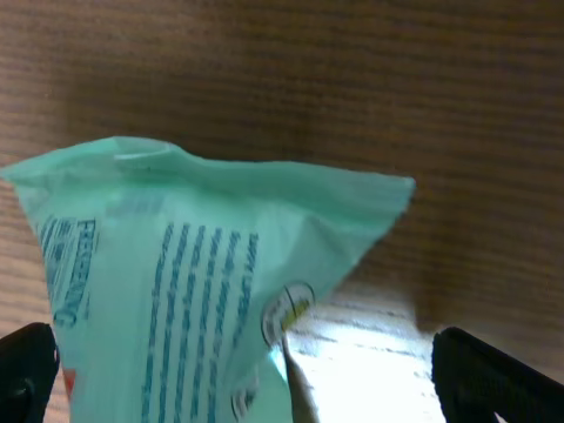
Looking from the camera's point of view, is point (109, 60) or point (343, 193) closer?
point (343, 193)

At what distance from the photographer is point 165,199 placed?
0.072 metres

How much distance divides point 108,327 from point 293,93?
0.071 metres

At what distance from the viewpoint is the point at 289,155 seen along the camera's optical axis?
10.4cm

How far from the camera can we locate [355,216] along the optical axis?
75mm

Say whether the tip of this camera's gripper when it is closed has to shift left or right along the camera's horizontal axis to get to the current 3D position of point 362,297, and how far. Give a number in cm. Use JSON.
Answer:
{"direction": "right", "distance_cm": 3.2}

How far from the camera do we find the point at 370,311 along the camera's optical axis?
0.110 metres

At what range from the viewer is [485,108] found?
98 millimetres

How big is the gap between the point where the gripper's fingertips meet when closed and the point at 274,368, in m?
0.018

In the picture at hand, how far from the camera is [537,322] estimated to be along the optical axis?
4.23 inches

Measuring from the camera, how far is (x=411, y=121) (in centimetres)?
10.0

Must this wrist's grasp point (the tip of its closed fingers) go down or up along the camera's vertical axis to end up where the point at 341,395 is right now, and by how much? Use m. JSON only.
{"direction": "down", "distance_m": 0.021}

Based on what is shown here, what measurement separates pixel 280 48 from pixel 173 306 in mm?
70

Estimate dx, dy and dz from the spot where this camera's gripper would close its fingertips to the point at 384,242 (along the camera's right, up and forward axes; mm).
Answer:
(37, 25, 11)

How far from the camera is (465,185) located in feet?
0.334

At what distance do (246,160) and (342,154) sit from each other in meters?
0.026

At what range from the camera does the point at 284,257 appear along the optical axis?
69 millimetres

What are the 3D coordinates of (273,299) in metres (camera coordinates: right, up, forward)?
(-0.002, -0.015, 0.067)

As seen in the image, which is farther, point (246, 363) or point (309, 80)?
point (309, 80)

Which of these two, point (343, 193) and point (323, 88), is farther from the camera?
point (323, 88)

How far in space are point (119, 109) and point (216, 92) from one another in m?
0.029

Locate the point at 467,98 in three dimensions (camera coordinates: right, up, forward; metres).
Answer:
(0.045, 0.028, 0.098)

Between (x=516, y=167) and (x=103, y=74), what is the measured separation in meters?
0.112

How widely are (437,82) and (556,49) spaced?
26mm

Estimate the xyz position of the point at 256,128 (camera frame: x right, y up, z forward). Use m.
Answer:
(-0.007, 0.022, 0.103)
